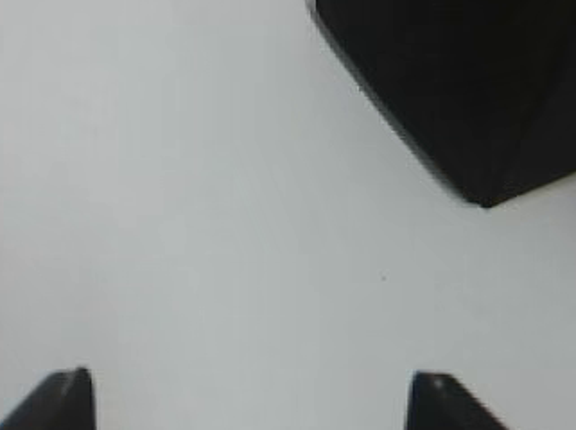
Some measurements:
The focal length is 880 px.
Q1. How far is the point at x=122, y=147 located from the bag located at x=503, y=11 (millimeters)? Roughly is fine. Digits only.
A1. 191

Q2. Need depth of the bag located at x=503, y=11 from the camera. Measure in millimeters. Roughly is fine. Digits only.
A2. 376

Q3. Am I right that the point at x=122, y=147 is closer to the camera than the point at x=52, y=350, or not? (yes/no)
A3. No

Q4. How far back from the lens is the point at x=322, y=326 (millimeters)? Roughly is fine. Digits only.
A4. 393

Q5. What's the camera's distance to the point at x=205, y=172 (millimeters)? Roughly is fine. Digits only.
A5. 435

Q6. I want to know how far the point at x=131, y=110 is from the point at x=223, y=228. Measure in millimeters. Roughly is fine. Digits only.
A6. 86

Q7. Please estimate how far the point at x=232, y=364 lies from the point at x=52, y=350. Measure in millimeters. Roughly is fine. Digits only.
A7. 77

